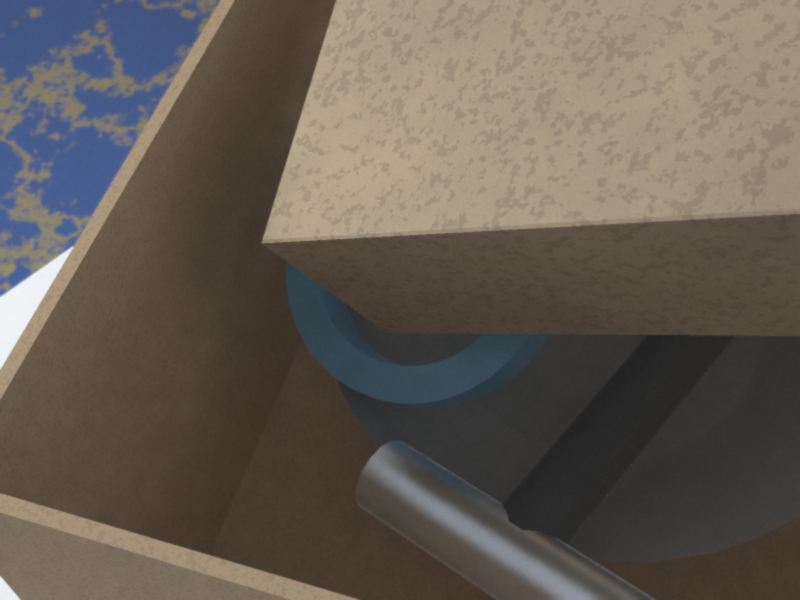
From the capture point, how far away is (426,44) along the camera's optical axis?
33.7 cm

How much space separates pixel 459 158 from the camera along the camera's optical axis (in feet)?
1.016

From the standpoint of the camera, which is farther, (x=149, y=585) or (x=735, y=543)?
(x=735, y=543)

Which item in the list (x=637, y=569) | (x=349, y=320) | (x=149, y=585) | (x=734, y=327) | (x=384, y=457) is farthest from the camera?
(x=637, y=569)

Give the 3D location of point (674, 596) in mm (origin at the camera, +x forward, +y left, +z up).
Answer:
(488, -117, -127)

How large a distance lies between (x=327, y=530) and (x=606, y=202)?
27.8 centimetres

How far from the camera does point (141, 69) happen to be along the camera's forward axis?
1.946 meters

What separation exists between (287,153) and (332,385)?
12.7 cm

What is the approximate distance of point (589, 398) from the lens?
456 mm

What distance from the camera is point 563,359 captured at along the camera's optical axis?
1.530 ft

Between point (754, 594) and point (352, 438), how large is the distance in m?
0.190

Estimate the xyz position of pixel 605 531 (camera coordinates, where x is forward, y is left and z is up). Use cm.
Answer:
(40.9, -7.4, -8.3)

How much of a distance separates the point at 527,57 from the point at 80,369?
16.0 centimetres

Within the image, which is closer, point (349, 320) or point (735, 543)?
point (735, 543)

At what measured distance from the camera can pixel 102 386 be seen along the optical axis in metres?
0.360

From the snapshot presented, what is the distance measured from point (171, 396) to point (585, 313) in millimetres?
166

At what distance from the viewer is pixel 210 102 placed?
0.390 m

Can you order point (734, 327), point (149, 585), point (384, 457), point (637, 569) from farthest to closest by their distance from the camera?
point (637, 569) > point (384, 457) > point (734, 327) > point (149, 585)

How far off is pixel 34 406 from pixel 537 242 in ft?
0.484

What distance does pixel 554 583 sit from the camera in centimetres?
34.9

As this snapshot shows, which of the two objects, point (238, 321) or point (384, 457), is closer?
point (384, 457)

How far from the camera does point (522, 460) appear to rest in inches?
17.20

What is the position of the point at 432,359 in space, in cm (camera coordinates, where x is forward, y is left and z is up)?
(46.5, -1.3, -2.4)
